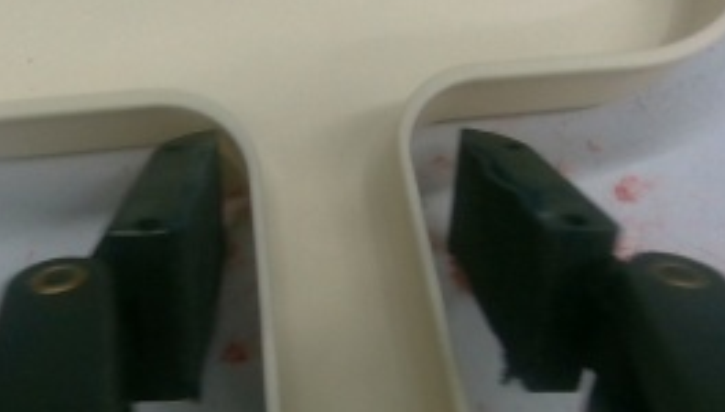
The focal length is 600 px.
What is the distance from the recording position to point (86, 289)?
0.189ft

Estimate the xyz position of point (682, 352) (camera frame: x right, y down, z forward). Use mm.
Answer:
(28, 13, 55)

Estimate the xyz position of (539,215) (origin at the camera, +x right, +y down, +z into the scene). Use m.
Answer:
(0.020, 0.001, 0.071)

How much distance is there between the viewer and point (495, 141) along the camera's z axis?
0.091 metres

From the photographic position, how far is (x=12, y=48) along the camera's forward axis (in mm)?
106

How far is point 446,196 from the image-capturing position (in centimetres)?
10.6

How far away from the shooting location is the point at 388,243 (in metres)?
0.099

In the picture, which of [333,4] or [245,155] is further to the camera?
[333,4]

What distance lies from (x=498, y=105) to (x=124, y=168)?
0.067 meters

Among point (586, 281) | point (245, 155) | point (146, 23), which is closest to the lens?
point (586, 281)

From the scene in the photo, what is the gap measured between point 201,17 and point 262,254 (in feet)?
0.175

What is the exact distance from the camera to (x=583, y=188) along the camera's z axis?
118mm

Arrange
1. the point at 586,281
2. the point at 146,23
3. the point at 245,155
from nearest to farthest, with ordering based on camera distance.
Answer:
the point at 586,281
the point at 245,155
the point at 146,23

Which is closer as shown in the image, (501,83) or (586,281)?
(586,281)

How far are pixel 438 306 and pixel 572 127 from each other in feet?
0.173

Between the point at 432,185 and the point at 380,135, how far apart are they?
0.013m

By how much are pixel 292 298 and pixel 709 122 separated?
0.092 m

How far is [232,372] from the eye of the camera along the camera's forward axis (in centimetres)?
9.6

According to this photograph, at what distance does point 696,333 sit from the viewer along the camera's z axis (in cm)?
5.8

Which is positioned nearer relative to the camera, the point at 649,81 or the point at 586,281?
the point at 586,281

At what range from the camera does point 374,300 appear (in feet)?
0.312

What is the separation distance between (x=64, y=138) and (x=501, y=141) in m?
0.070

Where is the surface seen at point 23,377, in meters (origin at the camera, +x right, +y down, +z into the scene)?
(-0.029, 0.014, 0.047)
